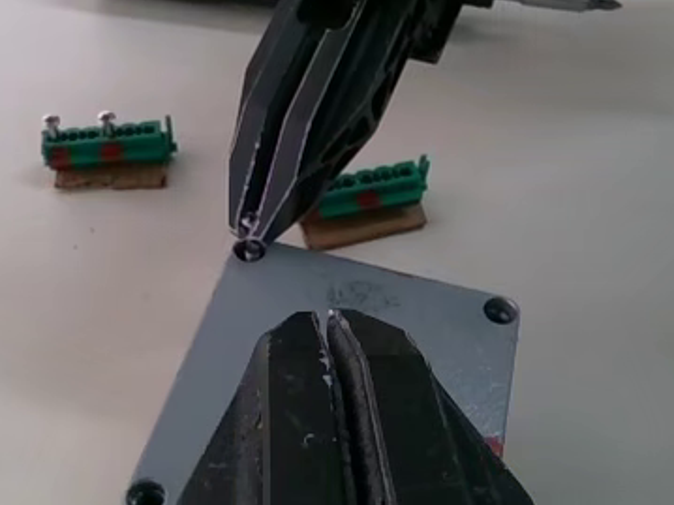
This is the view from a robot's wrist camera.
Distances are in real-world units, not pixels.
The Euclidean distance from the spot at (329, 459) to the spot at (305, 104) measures five inches.
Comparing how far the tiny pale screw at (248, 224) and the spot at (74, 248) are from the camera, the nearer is the tiny pale screw at (248, 224).
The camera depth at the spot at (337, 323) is three inches.
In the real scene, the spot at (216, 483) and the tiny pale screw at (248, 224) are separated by four inches, point to point.
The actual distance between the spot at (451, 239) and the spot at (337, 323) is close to seven inches.
